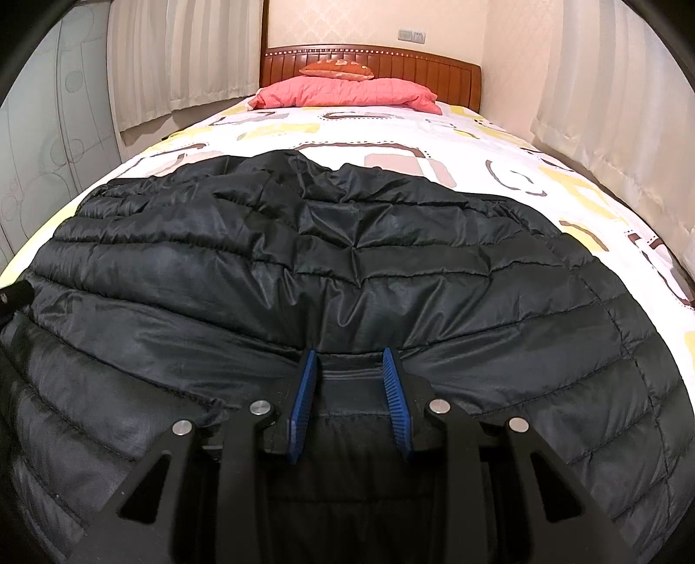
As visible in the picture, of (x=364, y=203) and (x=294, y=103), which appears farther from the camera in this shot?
(x=294, y=103)

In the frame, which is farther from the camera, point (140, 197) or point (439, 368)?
point (140, 197)

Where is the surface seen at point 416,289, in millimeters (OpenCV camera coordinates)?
(33, -2, 130)

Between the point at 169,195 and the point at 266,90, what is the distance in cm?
131.4

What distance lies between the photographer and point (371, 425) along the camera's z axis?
0.098 metres

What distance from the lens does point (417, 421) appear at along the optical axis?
0.236 ft

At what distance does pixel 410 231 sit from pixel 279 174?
0.097 meters

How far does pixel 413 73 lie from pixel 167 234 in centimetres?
179.2

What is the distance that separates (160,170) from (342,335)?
20.62 inches

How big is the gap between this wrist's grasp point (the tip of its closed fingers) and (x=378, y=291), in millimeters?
40

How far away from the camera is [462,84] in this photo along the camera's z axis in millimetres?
1207

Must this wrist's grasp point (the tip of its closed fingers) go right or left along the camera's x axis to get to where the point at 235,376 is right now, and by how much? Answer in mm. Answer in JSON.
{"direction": "left", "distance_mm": 51}

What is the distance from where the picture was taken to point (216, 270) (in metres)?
0.116

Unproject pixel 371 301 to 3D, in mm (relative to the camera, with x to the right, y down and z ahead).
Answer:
(10, 4, 129)

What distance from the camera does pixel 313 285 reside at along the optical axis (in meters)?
0.131

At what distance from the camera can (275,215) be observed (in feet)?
0.489

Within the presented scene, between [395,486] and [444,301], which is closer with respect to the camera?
[395,486]

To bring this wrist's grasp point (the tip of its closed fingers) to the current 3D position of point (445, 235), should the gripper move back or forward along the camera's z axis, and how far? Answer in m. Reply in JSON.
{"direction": "forward", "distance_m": 0.033}

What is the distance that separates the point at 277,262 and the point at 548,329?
0.487ft

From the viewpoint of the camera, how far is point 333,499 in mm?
74

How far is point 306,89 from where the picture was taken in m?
0.965

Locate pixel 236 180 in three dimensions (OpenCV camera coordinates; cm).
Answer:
(-7.2, -7.2, 14.7)

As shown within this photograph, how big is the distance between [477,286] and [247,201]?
137 mm

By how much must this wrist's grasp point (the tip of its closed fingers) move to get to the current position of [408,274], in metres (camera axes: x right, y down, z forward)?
(0.029, -0.046, 0.007)

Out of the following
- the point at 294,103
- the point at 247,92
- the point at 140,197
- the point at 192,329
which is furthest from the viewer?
the point at 247,92

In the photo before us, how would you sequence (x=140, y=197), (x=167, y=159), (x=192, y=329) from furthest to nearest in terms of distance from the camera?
(x=167, y=159)
(x=140, y=197)
(x=192, y=329)

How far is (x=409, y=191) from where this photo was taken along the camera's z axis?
18.1cm
